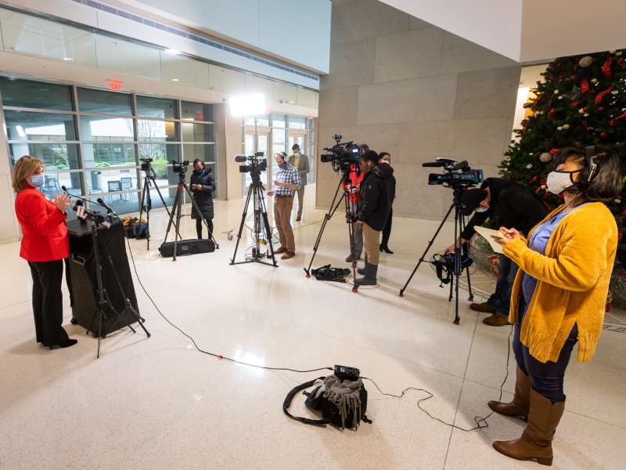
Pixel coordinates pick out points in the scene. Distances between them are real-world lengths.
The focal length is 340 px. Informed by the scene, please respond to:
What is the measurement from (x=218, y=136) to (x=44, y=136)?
4452 mm

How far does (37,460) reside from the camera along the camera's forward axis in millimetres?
1722

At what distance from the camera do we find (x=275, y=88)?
9.30 metres

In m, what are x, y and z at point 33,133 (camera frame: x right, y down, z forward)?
(-5.17, -1.87, 6.23)

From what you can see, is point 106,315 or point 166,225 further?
point 166,225

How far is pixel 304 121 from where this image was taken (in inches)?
560

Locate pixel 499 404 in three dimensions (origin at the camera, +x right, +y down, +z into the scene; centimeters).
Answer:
(114, 104, 207)

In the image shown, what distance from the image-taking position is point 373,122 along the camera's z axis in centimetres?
812

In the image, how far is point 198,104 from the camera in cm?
961

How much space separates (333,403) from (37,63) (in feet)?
20.2

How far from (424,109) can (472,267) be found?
4317 millimetres

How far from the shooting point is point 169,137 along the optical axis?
902 centimetres

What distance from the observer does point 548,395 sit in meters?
1.59

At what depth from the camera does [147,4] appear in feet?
18.1

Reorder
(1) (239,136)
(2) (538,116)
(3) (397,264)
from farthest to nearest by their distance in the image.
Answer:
(1) (239,136) → (3) (397,264) → (2) (538,116)

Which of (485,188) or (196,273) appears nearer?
(485,188)

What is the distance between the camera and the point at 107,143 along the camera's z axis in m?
7.57

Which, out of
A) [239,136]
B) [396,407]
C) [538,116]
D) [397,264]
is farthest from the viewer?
[239,136]

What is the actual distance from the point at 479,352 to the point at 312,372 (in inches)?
54.0

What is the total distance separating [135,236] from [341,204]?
518 cm

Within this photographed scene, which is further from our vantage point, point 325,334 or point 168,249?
point 168,249

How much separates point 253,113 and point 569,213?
4.46 meters

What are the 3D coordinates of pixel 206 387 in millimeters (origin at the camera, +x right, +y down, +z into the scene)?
(-713, 1016, 2252)
